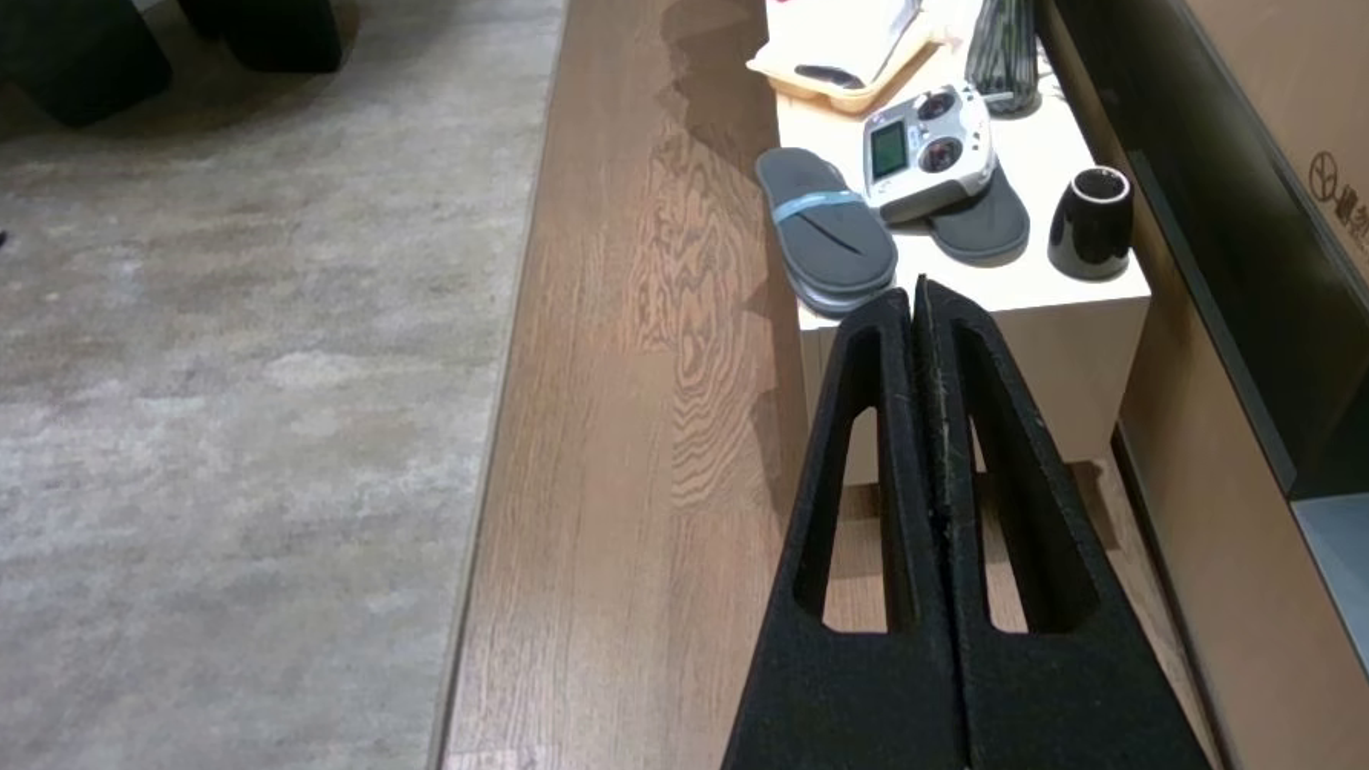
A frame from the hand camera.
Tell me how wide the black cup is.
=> Somewhere near 8.5 centimeters.
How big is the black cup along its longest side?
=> Maybe 12.2 centimeters.
